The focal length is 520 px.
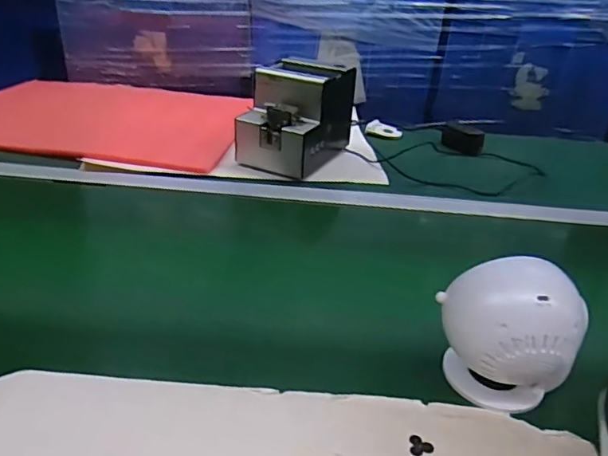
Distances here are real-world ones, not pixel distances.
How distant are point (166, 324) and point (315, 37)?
2.406 feet

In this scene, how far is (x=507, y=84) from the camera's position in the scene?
3.870ft

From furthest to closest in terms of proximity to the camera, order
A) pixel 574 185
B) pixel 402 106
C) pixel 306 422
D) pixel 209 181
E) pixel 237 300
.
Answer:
1. pixel 237 300
2. pixel 402 106
3. pixel 574 185
4. pixel 209 181
5. pixel 306 422

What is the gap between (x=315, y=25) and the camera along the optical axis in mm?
1130

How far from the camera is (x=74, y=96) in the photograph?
1066 mm

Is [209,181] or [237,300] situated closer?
[209,181]

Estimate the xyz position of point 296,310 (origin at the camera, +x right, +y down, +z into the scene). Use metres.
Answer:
(-0.020, 0.209, 1.328)

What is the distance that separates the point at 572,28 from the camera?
1.09 meters

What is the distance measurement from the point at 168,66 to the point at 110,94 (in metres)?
0.14

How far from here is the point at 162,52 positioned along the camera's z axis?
1.13m

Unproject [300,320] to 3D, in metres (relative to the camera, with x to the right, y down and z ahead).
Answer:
(-0.010, 0.233, 1.329)

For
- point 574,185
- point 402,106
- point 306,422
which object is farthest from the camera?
point 402,106

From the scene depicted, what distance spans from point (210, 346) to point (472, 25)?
931mm

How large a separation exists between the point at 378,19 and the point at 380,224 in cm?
47.3

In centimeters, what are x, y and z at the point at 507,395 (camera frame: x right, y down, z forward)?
(17.7, 14.6, 46.1)

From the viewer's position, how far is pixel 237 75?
1.17 m

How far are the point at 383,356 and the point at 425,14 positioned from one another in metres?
0.79

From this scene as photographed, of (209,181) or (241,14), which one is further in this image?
(241,14)

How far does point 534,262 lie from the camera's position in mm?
418

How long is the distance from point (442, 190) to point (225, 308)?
0.67 m

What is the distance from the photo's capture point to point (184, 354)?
124.8 cm

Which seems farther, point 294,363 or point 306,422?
point 294,363

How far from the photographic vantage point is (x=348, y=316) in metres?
1.33
